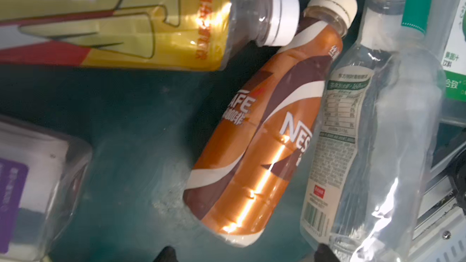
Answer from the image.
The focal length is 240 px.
What's the distance from my viewpoint to the brown bottle at 259,120 (mm)? Reply in plain English. The brown bottle at 259,120 is at a depth of 149 mm.
Tell me whether the brown bottle at 259,120 is above or below the gripper axis in the wrist view, and how far. Report lengths in mm. Reply in plain English. To line the gripper up with the brown bottle at 259,120 in its own frame, it must move 15 mm up.
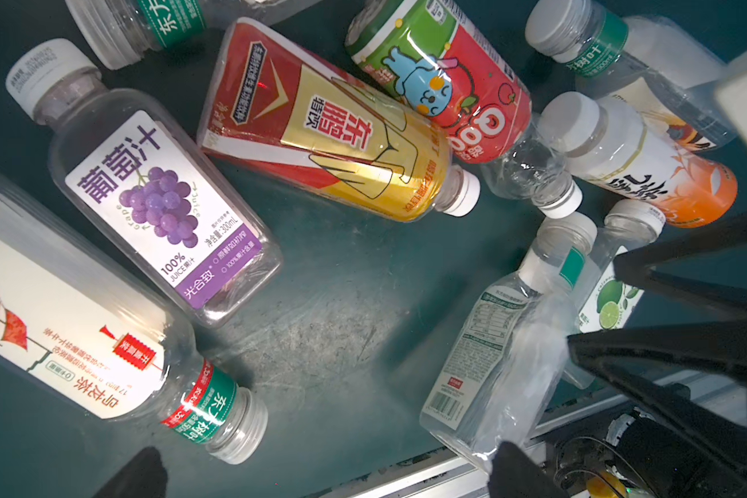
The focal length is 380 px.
What's the distance from my viewpoint to the plastic bottles at 319,130 (mm)? Reply in plain English. The plastic bottles at 319,130 is at a depth of 206 mm.
Tell me whether the plastic bottles at 319,130 is above or below the gripper axis in the wrist view, and how far. Report lengths in mm. Reply in plain English. To line the gripper up with the plastic bottles at 319,130 in its own frame, it must move 37 mm up.
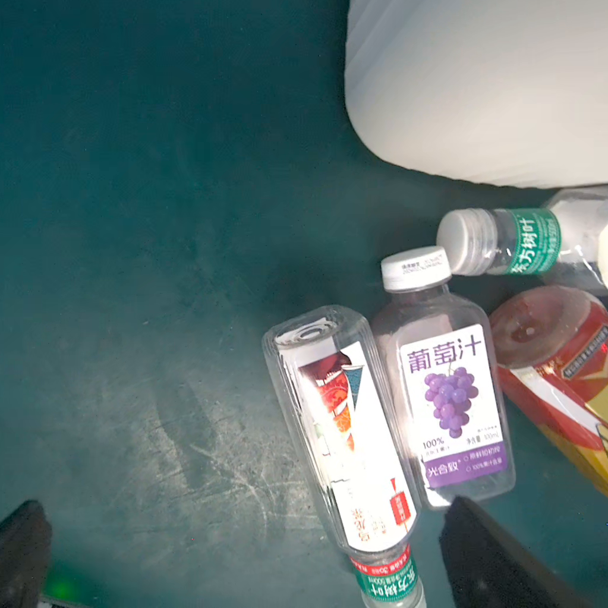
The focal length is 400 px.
What's the distance from my viewpoint to the white-and-red-labelled bottle at 342,438 (mm)? Reply in plain English. The white-and-red-labelled bottle at 342,438 is at a depth of 219 mm.
